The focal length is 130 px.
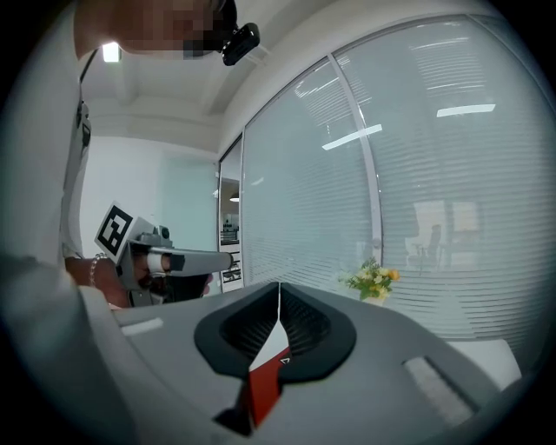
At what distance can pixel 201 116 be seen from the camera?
1838mm

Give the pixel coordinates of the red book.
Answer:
(265, 386)

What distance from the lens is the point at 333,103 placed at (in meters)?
0.55

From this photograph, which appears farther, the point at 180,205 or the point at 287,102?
the point at 180,205

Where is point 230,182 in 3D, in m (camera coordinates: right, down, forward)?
(-0.917, -0.668, 2.306)

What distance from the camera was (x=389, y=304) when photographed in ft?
1.19

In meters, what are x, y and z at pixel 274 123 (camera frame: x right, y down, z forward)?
(-0.047, -0.763, 0.927)

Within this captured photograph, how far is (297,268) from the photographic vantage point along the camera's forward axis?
708mm

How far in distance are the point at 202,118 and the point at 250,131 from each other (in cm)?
156.1

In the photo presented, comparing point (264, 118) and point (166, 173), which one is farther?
point (166, 173)

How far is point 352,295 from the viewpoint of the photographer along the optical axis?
0.47 meters

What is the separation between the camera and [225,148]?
5.633ft

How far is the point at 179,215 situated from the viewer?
163.5cm

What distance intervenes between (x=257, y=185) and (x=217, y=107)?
224.3 centimetres

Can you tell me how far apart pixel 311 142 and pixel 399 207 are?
548mm

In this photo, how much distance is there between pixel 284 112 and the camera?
0.84 m

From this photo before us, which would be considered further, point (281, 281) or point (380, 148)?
point (281, 281)

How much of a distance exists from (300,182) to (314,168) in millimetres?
116
